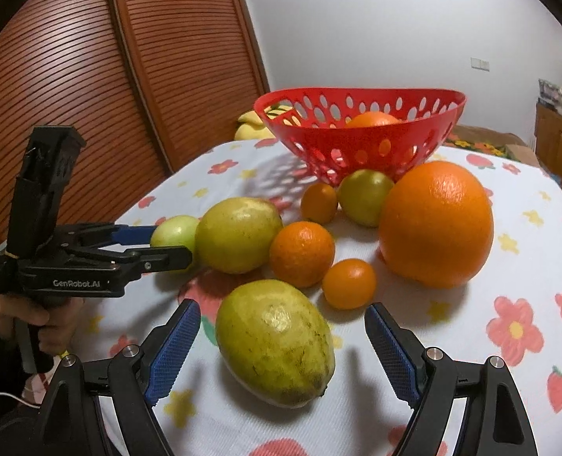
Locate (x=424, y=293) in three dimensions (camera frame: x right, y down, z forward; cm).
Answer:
(9.7, 4.4, 13.8)

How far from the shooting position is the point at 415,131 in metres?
0.153

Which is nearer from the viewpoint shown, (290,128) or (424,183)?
(424,183)

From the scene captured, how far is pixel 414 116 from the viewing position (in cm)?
28.6

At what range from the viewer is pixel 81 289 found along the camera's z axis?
0.106 meters

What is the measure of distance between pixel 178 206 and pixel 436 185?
1.003 feet

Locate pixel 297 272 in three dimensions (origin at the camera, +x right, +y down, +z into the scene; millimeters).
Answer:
(10, 28, 149)

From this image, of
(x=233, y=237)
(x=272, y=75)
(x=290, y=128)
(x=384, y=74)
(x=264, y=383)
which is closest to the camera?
(x=264, y=383)

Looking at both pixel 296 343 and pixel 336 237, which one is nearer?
pixel 296 343

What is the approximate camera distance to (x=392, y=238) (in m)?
0.128

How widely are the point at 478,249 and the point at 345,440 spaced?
122 mm

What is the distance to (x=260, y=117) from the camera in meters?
0.218

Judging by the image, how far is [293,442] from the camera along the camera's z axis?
8.7 cm

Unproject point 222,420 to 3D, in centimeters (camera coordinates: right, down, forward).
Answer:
(-3.4, 10.9, 10.2)

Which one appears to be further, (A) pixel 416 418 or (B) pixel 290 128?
(B) pixel 290 128

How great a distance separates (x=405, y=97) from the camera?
276 mm

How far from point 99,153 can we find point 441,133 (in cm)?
84.2

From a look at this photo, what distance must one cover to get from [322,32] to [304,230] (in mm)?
2107

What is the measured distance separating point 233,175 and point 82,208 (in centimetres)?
58.0

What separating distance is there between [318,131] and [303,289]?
118mm

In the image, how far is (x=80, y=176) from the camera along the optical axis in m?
0.538

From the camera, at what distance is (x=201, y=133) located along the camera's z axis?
2.961 feet

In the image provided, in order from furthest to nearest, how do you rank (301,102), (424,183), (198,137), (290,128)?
1. (198,137)
2. (301,102)
3. (290,128)
4. (424,183)
